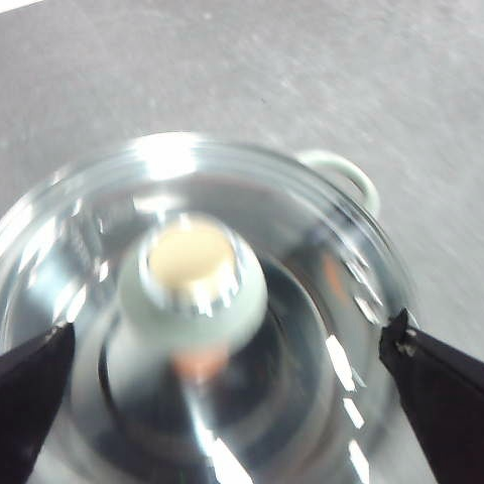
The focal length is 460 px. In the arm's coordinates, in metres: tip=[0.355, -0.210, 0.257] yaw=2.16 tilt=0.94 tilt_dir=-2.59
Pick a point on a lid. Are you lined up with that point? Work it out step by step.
Lid: pixel (226, 287)
Going straight down, the gripper lands at: (218, 448)
Error right in the picture ≈ 0.002 m
Error up in the picture ≈ 0.049 m
Picture right, in the arm's axes = (cos(yaw), sin(yaw)) = (cos(2.16), sin(2.16)) = (-0.556, 0.831)
Picture up, in the arm's axes = (-sin(yaw), cos(yaw)) = (-0.831, -0.556)
Move = error right · picture right + error up · picture up = 0.002 · (-0.556, 0.831) + 0.049 · (-0.831, -0.556) = (-0.042, -0.026) m
Goal = tip + move = (0.355, -0.210) + (-0.042, -0.026) = (0.313, -0.236) m
Length of the move = √((-0.042)² + (-0.026)²) = 0.049 m
Lined up (within 0.02 m)? 0.049 ≥ 0.02, so no
